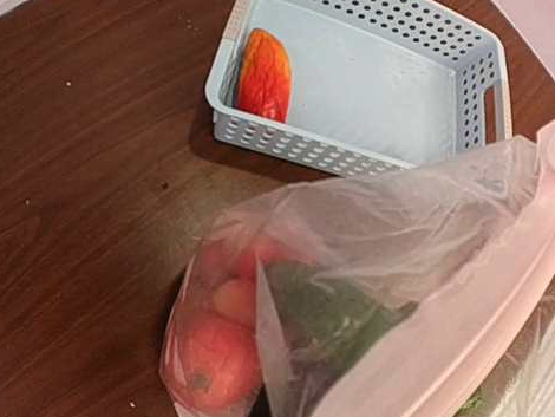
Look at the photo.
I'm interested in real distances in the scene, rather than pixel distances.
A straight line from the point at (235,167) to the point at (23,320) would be 24.1 cm long.
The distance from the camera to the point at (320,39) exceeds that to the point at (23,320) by 12.7 cm.
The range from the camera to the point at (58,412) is 27.9 cm.
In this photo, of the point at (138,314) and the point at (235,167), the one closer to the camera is the point at (138,314).
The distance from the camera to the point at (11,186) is 30.9 cm.
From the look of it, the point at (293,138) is 31.5 cm from the camera.
